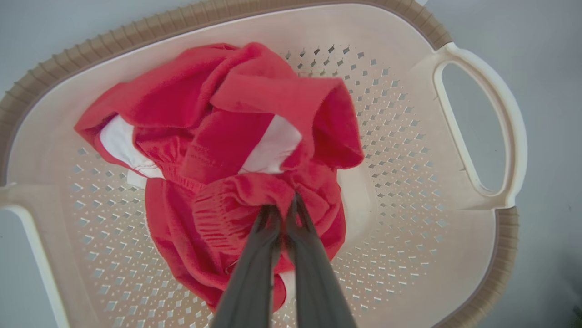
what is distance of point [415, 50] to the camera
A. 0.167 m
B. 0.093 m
A. 0.167 m
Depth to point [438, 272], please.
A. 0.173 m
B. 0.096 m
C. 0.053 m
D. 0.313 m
A. 0.173 m
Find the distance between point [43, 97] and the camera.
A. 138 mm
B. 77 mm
A. 138 mm
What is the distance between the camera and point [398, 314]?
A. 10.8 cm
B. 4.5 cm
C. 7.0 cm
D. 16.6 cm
D. 16.6 cm
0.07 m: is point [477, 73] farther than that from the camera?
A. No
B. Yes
B. Yes
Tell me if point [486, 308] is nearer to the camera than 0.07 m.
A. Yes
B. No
B. No
